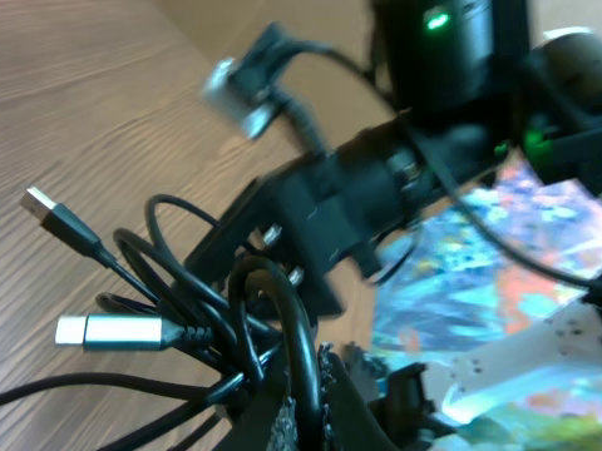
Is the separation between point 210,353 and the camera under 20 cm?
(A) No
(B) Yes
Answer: B
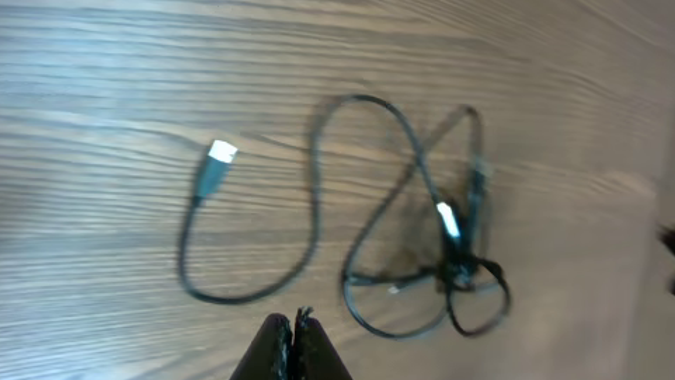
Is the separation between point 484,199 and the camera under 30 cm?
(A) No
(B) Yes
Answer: A
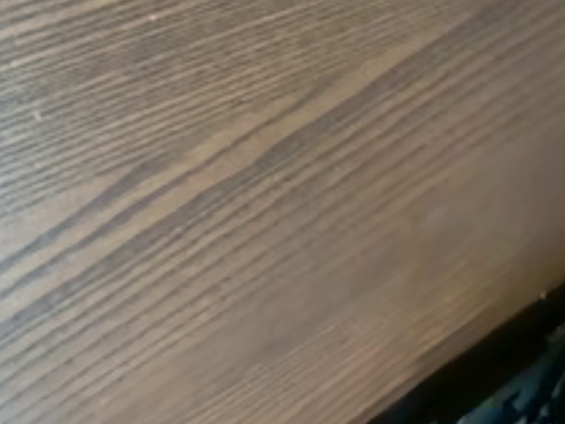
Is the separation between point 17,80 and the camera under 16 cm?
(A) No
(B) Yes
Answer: A
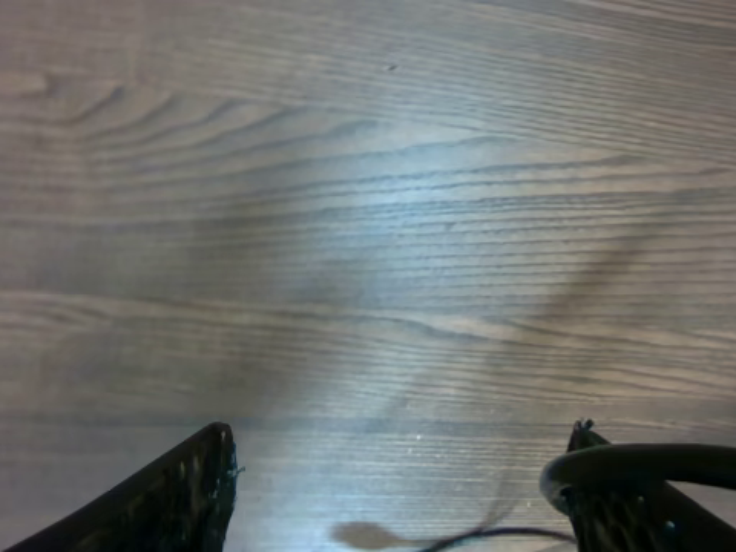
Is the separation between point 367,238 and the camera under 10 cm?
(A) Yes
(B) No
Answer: B
